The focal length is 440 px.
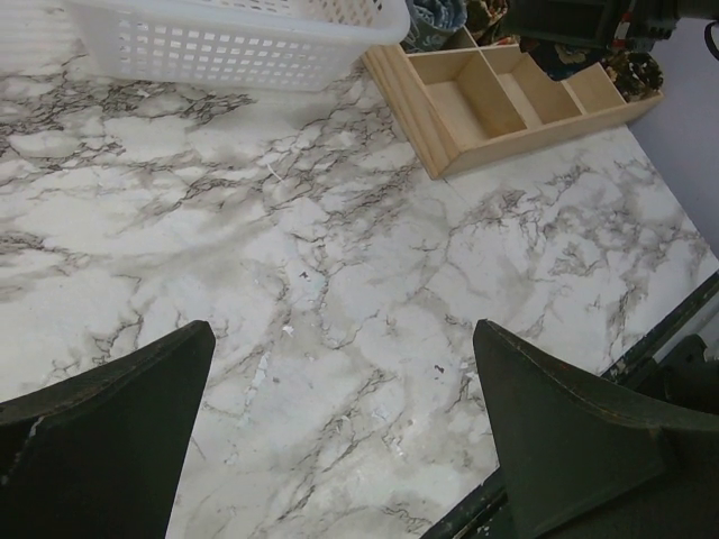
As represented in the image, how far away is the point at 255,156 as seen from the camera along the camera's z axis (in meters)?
0.372

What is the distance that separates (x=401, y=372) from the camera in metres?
0.355

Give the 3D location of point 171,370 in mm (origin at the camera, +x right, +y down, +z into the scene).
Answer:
(-51, 25, 117)

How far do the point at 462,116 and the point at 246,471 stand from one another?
42.0cm

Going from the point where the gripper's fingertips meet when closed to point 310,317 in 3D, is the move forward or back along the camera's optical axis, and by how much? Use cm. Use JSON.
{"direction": "forward", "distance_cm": 19.0}

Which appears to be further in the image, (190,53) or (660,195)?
(660,195)

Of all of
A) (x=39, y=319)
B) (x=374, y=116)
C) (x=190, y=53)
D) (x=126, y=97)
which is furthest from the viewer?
(x=374, y=116)

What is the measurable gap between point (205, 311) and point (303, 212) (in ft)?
0.385

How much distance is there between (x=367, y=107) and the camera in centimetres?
44.9

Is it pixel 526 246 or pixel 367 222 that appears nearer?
pixel 367 222

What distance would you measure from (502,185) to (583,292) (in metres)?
0.147

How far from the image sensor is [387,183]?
0.422 metres

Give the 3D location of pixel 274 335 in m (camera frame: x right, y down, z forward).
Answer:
(-0.065, 0.044, 0.323)

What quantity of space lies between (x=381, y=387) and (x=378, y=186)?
185mm

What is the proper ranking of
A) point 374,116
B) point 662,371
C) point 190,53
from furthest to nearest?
point 662,371 > point 374,116 > point 190,53

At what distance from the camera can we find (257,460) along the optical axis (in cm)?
28.8

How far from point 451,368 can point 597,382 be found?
0.952 feet

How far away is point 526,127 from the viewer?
46.6cm

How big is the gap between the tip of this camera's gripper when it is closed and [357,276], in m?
0.222

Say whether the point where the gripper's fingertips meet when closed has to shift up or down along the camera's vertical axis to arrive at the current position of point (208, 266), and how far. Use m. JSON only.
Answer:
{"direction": "up", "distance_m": 0.025}

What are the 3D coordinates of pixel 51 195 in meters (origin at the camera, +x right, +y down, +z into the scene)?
(-0.211, -0.053, 0.294)

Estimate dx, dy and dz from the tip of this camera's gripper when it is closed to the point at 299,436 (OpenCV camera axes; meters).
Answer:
(-0.038, 0.093, 0.155)

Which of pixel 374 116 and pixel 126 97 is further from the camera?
pixel 374 116

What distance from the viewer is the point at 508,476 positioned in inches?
4.63

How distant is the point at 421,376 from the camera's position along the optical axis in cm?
36.1

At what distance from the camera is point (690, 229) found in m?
0.628

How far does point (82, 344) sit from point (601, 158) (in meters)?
0.632
